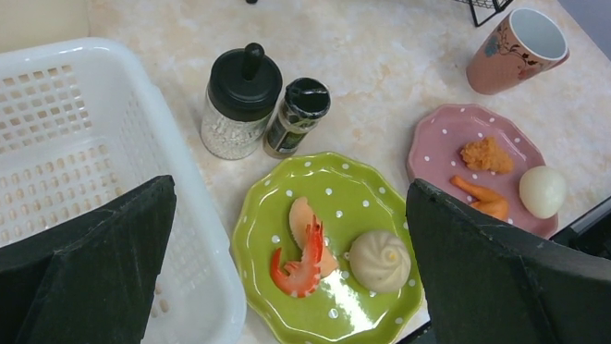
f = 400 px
### Would nudging the camera leftward bring the white basket @ [33, 129] closer to the middle of the view?
A. yes
B. no
A

### I want a half-size crop that excludes the part of the white basket @ [33, 129]. Which half do I discard, left or right?
A. left
B. right
A

